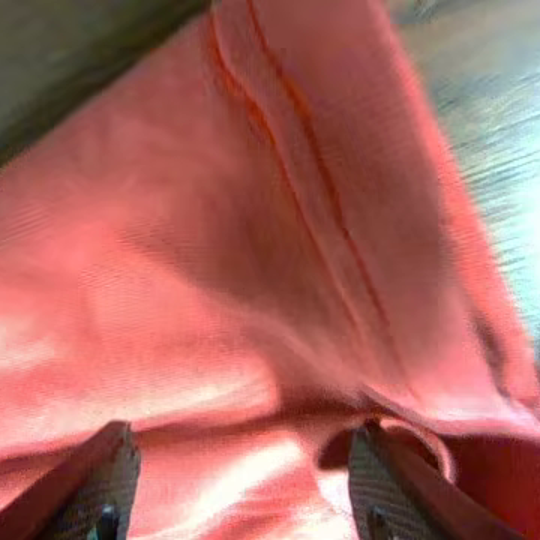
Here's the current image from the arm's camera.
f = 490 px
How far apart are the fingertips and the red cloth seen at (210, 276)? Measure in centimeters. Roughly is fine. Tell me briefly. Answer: 3 centimeters away.
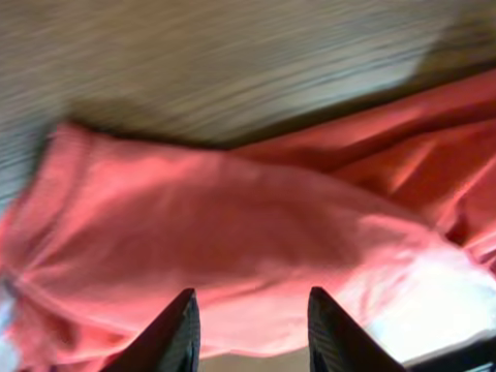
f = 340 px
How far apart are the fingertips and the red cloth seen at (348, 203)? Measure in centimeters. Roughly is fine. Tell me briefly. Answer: 8 centimeters away.
